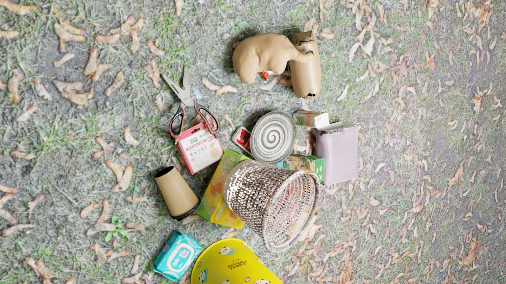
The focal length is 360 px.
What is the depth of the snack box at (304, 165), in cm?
120.5
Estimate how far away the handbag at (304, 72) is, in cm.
110.0
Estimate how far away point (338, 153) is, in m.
1.209
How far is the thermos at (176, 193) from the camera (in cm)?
99.3
